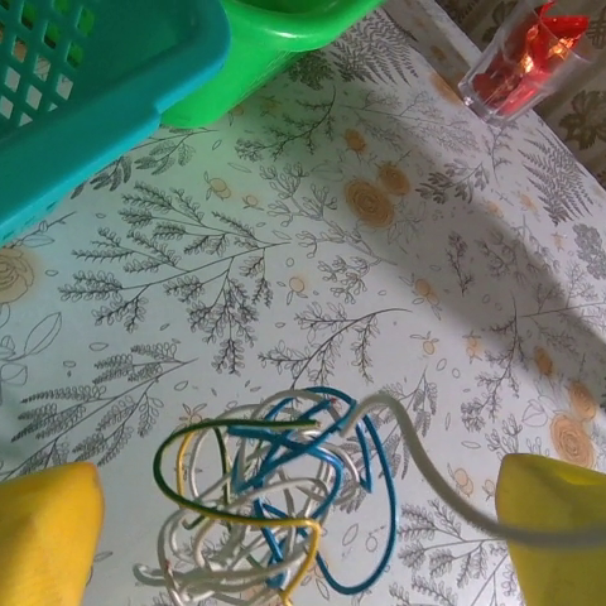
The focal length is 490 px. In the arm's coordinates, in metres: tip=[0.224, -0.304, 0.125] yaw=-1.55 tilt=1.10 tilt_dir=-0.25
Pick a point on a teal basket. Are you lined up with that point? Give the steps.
Teal basket: at (11, 97)
Spot straight below the gripper: (158, 547)
Error right in the image ≈ -0.091 m
Error up in the image ≈ 0.155 m
Image right, in the arm's axes = (cos(yaw), sin(yaw)) = (cos(-1.55), sin(-1.55)) = (0.021, -1.000)
Image up, in the arm's axes = (-sin(yaw), cos(yaw)) = (1.000, 0.021)
Move = error right × image right + error up × image up = -0.091 × (0.021, -1.000) + 0.155 × (1.000, 0.021) = (0.153, 0.094) m
Target = tip + move = (0.224, -0.304) + (0.153, 0.094) = (0.377, -0.210) m
Distance to move = √(0.153² + 0.094²) = 0.180 m
Lined up (within 0.02 m)? 0.180 ≥ 0.02, so no
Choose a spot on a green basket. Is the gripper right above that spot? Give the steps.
Green basket: at (273, 30)
Spot straight below the gripper: (158, 547)
Error right in the image ≈ -0.006 m, after correcting for the viewing angle (in raw pixels, the point is right of the landing spot)
Error up in the image ≈ 0.166 m
Image right, in the arm's axes = (cos(yaw), sin(yaw)) = (cos(-1.55), sin(-1.55)) = (0.021, -1.000)
Image up, in the arm's axes = (-sin(yaw), cos(yaw)) = (1.000, 0.021)
Move = error right × image right + error up × image up = -0.006 × (0.021, -1.000) + 0.166 × (1.000, 0.021) = (0.166, 0.009) m
Target = tip + move = (0.224, -0.304) + (0.166, 0.009) = (0.390, -0.295) m
Distance to move = √(0.166² + 0.009²) = 0.166 m
Lined up (within 0.02 m)? 0.166 ≥ 0.02, so no
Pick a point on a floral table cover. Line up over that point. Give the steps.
Floral table cover: at (349, 236)
Spot straight below the gripper: (158, 547)
Error right in the image ≈ 0.092 m
Error up in the image ≈ 0.176 m
Image right, in the arm's axes = (cos(yaw), sin(yaw)) = (cos(-1.55), sin(-1.55)) = (0.021, -1.000)
Image up, in the arm's axes = (-sin(yaw), cos(yaw)) = (1.000, 0.021)
Move = error right × image right + error up × image up = 0.092 × (0.021, -1.000) + 0.176 × (1.000, 0.021) = (0.178, -0.088) m
Target = tip + move = (0.224, -0.304) + (0.178, -0.088) = (0.402, -0.392) m
Distance to move = √(0.178² + (-0.088)²) = 0.199 m
Lined up already (within 0.02 m)? 0.199 ≥ 0.02, so no
